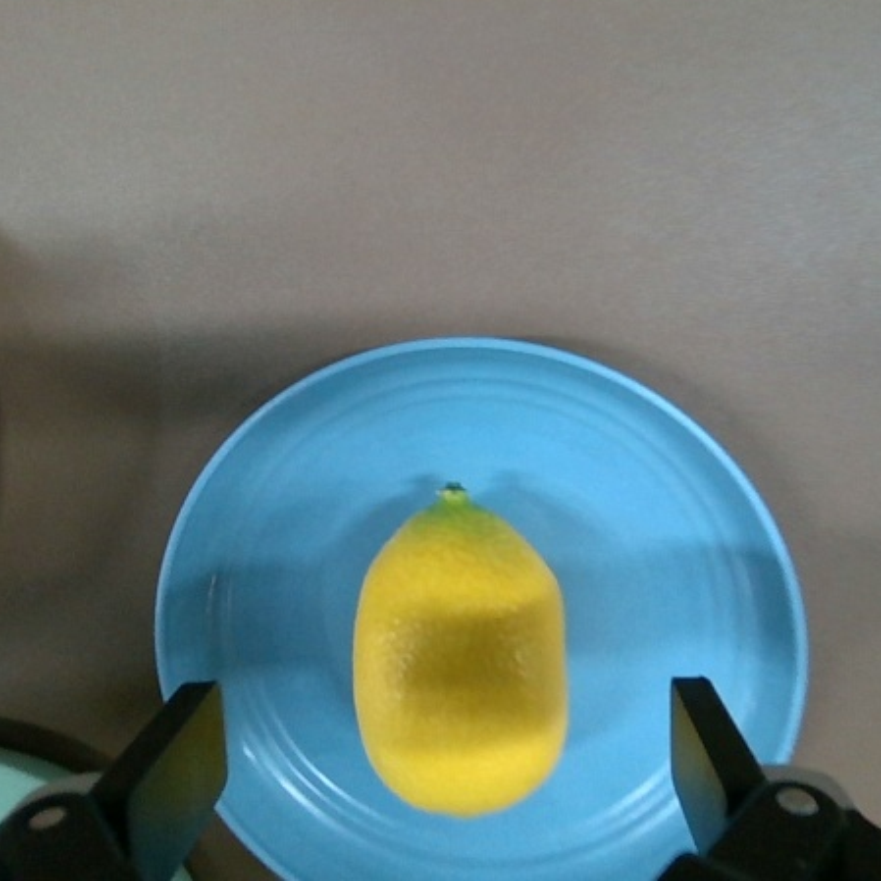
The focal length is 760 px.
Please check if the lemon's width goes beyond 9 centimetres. no
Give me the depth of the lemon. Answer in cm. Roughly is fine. 19
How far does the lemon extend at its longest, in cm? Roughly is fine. 9
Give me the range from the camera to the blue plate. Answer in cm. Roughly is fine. 23
